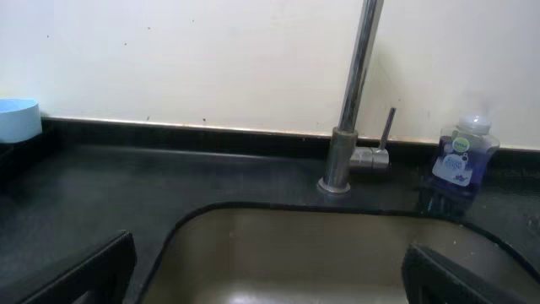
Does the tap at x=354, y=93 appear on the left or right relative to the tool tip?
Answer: right
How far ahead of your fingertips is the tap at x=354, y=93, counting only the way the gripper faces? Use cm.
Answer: 29.2
